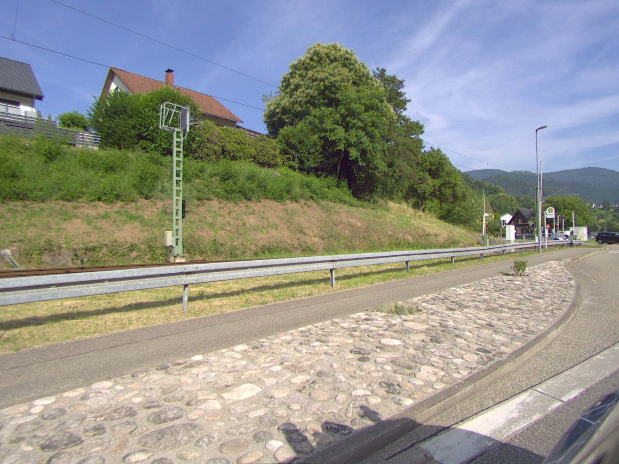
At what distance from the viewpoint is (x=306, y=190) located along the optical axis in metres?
29.5

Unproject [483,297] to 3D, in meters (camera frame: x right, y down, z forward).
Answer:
(3.49, 1.26, 8.02)

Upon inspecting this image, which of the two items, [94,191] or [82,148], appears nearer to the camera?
[94,191]

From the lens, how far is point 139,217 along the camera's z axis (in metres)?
18.5

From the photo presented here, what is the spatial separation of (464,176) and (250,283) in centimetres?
4589

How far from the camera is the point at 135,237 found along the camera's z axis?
56.6 ft

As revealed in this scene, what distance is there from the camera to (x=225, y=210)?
22992 millimetres

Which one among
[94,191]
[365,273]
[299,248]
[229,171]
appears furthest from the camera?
[229,171]

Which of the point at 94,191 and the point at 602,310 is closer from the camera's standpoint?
the point at 602,310

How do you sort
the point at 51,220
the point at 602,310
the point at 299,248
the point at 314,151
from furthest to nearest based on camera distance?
1. the point at 314,151
2. the point at 299,248
3. the point at 51,220
4. the point at 602,310

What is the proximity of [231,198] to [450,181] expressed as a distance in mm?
33467

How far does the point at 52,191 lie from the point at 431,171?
1648 inches

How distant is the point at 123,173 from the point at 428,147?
109 feet

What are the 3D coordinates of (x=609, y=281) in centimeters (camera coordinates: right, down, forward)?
(889, 141, 1213)

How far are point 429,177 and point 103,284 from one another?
149 feet

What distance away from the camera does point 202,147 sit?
27.0 m

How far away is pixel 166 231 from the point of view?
60.3 ft

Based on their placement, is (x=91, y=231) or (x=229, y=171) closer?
(x=91, y=231)

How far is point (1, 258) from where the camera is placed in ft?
42.8

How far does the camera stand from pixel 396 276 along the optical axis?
37.8 ft

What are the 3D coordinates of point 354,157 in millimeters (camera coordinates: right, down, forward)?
(3990, -6481, 34952)

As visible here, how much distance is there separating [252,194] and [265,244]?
4993mm

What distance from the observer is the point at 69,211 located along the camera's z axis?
55.4 feet
